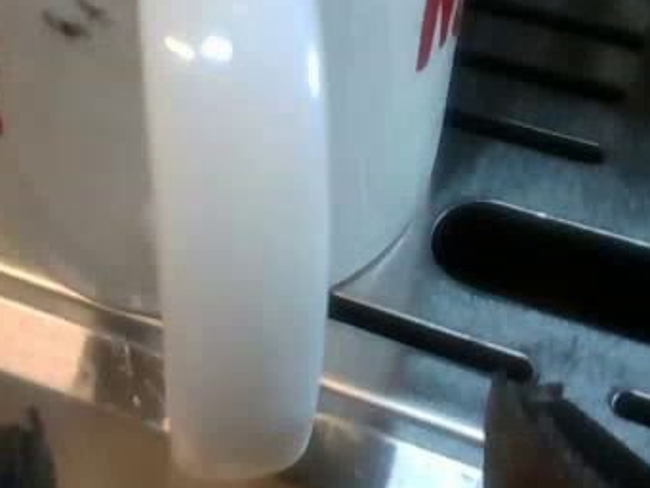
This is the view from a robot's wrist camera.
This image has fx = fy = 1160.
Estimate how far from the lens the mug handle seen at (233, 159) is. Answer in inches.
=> 4.1 inches
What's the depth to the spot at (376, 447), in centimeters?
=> 17.0 centimeters
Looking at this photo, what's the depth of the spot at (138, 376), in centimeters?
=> 17.6 centimeters
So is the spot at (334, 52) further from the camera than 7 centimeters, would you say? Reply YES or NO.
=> YES
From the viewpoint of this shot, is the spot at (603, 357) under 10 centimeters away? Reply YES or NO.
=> NO
